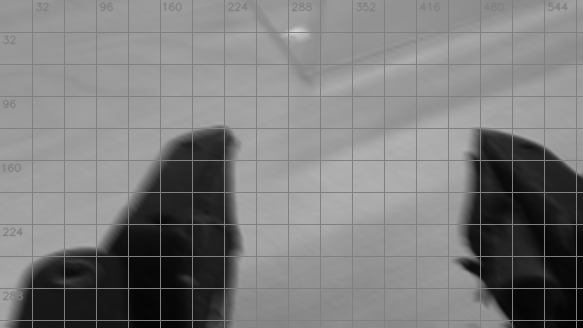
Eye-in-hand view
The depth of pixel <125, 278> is 0.071 m.
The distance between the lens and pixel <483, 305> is 0.161 m.
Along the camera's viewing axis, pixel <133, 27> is 0.214 m out.
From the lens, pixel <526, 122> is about 0.201 m away.
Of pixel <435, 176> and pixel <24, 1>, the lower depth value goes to pixel <435, 176>.
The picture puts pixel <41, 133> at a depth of 0.184 m.
